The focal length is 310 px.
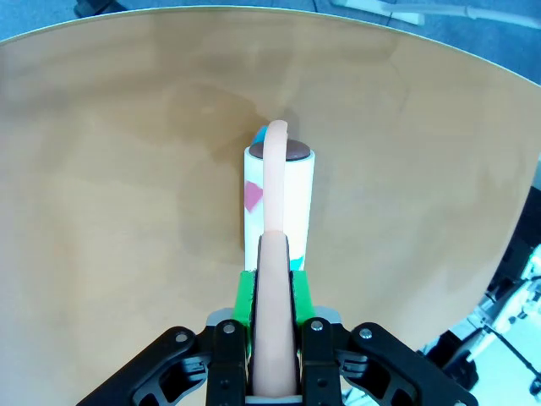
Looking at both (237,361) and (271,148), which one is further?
(271,148)

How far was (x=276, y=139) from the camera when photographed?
159 millimetres

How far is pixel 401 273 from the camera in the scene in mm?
374

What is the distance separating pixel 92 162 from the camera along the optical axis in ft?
0.55

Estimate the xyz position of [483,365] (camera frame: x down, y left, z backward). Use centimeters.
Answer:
(179.7, -243.0, -254.0)

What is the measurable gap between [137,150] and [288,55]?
0.383ft

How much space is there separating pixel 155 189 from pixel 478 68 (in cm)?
35.5

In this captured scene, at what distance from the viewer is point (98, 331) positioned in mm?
223

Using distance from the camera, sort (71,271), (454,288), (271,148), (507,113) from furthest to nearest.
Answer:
(454,288) → (507,113) → (71,271) → (271,148)

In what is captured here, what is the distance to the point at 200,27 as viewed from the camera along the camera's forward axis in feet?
0.52

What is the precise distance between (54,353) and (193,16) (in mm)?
302

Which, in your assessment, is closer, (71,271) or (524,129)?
(71,271)

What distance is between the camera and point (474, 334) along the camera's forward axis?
79.79 inches

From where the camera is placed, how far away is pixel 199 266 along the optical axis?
0.24 m

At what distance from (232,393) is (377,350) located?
0.154 ft

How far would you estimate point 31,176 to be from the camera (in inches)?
5.99

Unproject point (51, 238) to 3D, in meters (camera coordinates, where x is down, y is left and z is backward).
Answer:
(0.022, 0.152, -0.175)

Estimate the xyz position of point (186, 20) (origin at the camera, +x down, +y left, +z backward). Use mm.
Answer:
(-110, 49, -153)

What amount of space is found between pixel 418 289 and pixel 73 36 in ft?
1.65

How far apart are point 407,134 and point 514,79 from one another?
0.25 meters

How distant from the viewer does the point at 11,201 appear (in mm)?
151

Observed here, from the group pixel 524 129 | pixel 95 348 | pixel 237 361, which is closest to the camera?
pixel 237 361
